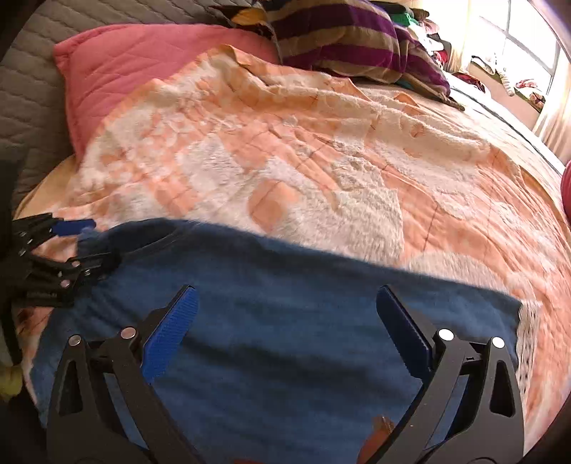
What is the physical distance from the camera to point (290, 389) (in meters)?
0.111

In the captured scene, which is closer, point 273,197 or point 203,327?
point 203,327

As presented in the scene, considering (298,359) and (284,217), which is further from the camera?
(284,217)

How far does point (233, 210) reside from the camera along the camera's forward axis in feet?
0.672

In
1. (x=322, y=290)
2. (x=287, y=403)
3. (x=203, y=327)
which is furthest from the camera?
(x=322, y=290)

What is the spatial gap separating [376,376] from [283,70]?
0.441 metres

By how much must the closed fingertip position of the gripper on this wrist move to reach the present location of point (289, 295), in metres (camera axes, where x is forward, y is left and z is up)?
(0.018, -0.002, -0.010)

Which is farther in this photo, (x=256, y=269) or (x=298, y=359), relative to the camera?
(x=256, y=269)

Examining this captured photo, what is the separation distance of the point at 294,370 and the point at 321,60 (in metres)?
0.488

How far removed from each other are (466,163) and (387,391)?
1.137ft

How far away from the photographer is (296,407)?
103 mm

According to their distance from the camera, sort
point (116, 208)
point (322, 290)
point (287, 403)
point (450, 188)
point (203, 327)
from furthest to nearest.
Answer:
point (450, 188) > point (116, 208) > point (322, 290) > point (203, 327) > point (287, 403)

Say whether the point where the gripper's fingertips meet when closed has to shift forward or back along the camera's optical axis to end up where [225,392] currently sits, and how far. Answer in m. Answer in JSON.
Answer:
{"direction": "back", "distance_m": 0.022}

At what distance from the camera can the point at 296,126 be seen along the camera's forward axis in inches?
11.30

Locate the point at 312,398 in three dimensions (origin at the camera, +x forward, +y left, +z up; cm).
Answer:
(10.7, -1.7, -10.7)

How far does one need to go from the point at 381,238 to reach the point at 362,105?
21.7cm

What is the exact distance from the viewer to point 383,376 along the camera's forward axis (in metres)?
0.112

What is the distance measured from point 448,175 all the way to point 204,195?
319mm

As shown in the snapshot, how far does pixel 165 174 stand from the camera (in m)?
0.232

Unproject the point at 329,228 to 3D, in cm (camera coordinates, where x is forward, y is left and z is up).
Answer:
(19.5, -4.0, 0.0)

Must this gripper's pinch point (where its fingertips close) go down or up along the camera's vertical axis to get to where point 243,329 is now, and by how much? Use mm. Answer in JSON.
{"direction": "down", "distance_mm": 29}

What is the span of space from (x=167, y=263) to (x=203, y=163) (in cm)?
14.2

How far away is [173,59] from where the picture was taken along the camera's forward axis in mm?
268

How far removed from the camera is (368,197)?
0.711 ft

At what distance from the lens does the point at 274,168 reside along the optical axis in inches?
9.31

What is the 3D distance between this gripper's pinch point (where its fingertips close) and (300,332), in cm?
3.3

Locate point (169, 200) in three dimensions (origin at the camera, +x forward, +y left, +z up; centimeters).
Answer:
(21.1, 12.3, 2.9)
